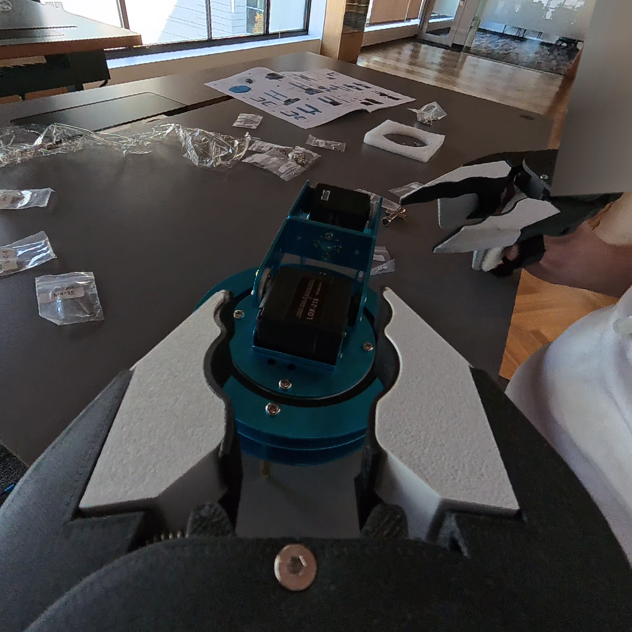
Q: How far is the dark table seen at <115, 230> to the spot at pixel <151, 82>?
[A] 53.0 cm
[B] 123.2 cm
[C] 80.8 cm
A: A
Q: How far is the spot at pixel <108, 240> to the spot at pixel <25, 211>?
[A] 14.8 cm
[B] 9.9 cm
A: B
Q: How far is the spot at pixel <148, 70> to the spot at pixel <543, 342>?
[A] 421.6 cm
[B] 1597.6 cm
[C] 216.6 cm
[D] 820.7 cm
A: A
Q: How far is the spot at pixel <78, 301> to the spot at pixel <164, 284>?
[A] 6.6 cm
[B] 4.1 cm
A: A
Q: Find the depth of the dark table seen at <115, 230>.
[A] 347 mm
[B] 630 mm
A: A
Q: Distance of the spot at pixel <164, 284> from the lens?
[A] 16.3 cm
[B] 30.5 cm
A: B
